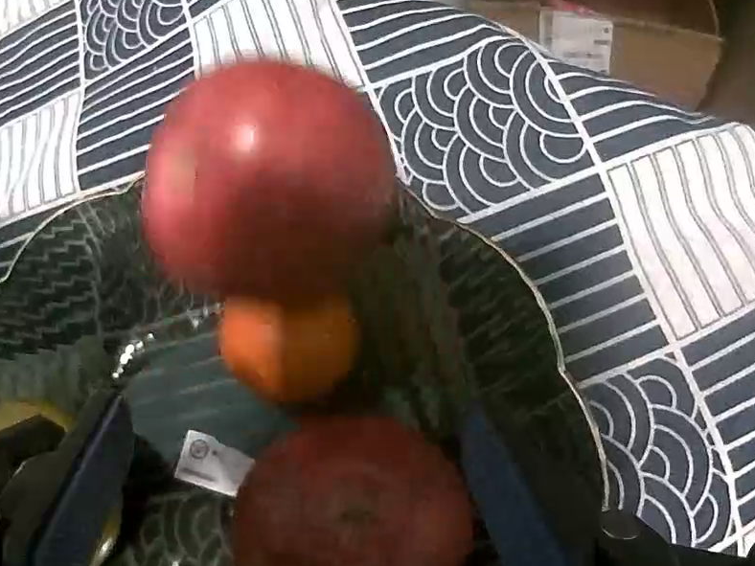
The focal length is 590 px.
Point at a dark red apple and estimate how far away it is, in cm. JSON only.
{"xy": [266, 194], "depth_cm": 14.3}
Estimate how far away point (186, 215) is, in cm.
14.7
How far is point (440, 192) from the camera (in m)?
0.22
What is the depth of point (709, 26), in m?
0.45
